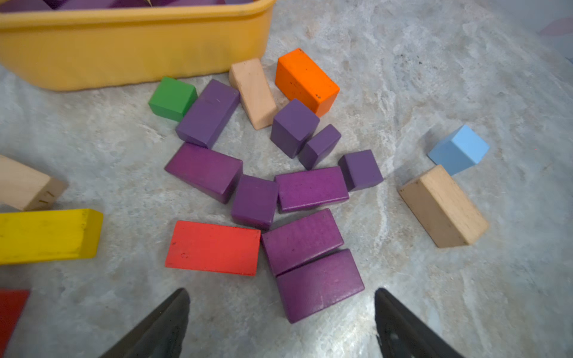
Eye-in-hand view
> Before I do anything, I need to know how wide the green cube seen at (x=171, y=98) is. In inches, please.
That'd be about 1.3 inches.
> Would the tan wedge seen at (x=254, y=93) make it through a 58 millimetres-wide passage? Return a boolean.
True
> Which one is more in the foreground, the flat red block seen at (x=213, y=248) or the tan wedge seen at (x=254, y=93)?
Should be the flat red block.
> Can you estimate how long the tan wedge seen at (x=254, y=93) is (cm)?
6.9 centimetres end to end.
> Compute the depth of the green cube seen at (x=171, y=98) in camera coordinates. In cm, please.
It's 18.5 centimetres away.
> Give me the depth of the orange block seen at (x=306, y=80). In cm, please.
It's roughly 19.6 centimetres from the lens.
